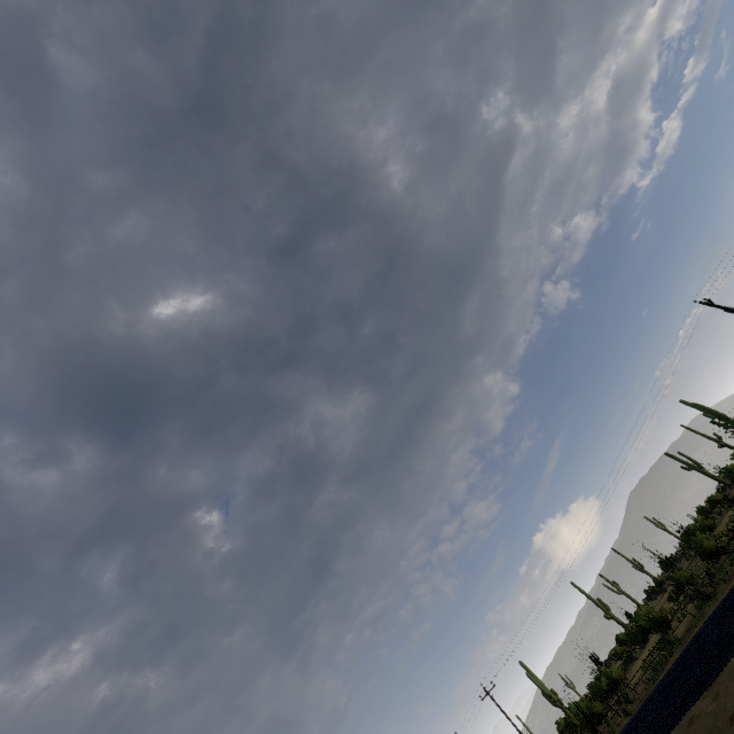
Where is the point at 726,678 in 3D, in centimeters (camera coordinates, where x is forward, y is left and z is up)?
(1357, -1329, -1151)

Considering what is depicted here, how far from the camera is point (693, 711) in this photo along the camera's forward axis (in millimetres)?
14602

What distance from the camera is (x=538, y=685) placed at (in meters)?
46.8

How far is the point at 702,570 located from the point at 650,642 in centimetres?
1004

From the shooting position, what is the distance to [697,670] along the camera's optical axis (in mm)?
16844

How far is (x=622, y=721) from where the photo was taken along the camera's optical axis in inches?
1022

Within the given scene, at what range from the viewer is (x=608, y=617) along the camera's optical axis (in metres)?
60.0

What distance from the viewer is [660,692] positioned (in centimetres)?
2075

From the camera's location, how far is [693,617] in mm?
24297

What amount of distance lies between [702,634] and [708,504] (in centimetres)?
4398

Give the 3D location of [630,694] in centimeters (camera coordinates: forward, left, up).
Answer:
(2605, -1868, -2324)

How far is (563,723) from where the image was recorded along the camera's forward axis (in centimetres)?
6606

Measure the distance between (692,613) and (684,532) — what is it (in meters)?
33.1

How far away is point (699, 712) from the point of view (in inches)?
552

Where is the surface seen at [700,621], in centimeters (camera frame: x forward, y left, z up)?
(2244, -2037, -1553)
